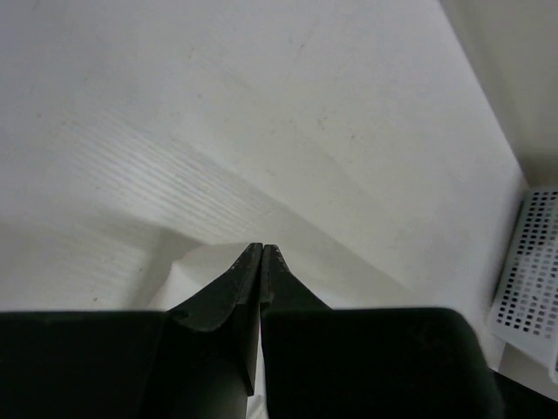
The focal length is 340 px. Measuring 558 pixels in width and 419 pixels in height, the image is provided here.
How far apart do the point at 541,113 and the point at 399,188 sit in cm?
31.5

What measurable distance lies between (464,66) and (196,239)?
1.314 feet

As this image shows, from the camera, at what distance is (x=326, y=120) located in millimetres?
285

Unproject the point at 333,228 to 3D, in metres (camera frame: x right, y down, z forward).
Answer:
(0.055, 0.013, 0.309)

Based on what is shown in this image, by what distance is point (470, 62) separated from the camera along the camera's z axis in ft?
1.40

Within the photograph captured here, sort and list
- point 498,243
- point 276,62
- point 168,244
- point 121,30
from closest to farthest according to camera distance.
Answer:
point 121,30 → point 168,244 → point 276,62 → point 498,243

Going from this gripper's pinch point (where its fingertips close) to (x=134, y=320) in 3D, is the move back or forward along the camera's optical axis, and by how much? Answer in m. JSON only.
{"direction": "back", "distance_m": 0.115}

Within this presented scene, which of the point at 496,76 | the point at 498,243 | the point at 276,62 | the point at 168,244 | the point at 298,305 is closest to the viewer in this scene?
the point at 298,305

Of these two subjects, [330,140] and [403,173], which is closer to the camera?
[330,140]

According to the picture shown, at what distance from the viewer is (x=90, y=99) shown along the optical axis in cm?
17.8

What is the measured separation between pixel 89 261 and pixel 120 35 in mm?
125

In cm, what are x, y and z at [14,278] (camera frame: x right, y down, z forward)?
(-12.9, 3.2, 16.8)

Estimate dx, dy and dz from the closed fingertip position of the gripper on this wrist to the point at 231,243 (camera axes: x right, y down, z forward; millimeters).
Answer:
(-25, 4, 94)

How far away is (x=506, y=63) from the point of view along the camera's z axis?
17.24 inches

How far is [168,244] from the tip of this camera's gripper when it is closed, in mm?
89

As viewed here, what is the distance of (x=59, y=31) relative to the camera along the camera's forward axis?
0.17 metres

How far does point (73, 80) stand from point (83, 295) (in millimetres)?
115

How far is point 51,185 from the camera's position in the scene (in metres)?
0.17

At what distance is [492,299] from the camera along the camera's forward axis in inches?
23.30

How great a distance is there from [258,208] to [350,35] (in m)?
0.17

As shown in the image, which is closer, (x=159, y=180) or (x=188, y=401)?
(x=188, y=401)

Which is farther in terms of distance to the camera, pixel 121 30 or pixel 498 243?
pixel 498 243

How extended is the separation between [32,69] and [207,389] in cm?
18.1

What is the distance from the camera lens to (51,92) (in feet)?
0.55

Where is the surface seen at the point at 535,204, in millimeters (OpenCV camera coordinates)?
(470, -17, 600)

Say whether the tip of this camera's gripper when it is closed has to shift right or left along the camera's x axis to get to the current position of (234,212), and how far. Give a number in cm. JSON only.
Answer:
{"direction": "left", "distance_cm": 2.2}

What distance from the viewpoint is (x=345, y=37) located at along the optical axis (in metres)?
0.29
